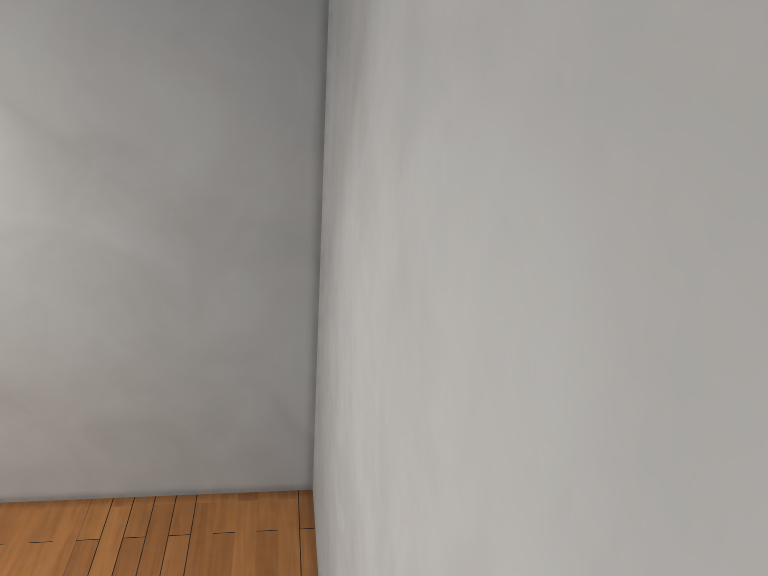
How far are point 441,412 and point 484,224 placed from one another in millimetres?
197

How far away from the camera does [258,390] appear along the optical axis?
248.9 centimetres

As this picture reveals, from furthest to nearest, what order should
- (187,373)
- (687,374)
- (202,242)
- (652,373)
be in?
(187,373) → (202,242) → (652,373) → (687,374)

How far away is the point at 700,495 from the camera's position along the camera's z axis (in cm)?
22.6

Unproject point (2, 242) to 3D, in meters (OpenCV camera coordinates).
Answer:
(-1.235, -0.147, 2.132)

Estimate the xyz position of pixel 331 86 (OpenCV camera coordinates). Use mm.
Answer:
(-148, -569, 1860)

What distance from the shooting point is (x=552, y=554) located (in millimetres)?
347

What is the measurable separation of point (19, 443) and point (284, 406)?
97.7cm

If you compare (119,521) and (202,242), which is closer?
(202,242)

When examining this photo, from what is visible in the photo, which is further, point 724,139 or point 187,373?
point 187,373

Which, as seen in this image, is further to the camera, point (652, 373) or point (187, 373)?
point (187, 373)

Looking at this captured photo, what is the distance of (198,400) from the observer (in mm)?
2469

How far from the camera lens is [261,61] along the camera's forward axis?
2024 millimetres

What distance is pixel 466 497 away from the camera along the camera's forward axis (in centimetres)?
50.6

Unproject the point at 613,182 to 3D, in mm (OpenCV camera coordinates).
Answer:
(100, -46, 286)

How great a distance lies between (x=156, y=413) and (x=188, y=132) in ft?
3.485

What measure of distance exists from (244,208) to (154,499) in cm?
124.9

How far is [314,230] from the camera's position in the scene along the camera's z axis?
2266mm

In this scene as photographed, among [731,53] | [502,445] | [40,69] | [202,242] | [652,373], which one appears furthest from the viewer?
[202,242]

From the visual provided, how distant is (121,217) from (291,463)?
1.163 metres

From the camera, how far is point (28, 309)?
223.5cm

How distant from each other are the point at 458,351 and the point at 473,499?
0.374 feet

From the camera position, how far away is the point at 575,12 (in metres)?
0.324
